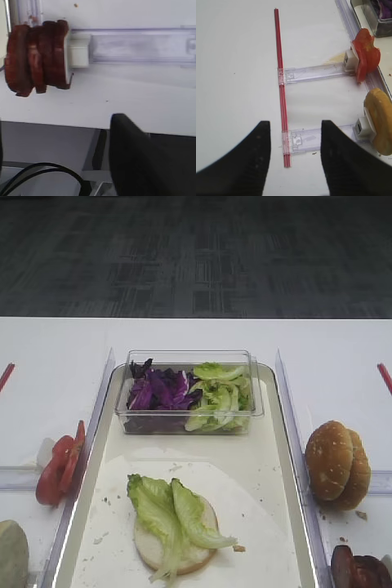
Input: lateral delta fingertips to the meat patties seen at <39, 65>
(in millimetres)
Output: About 13 mm to the left.
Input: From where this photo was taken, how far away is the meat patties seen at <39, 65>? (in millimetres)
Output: Roughly 240 mm.
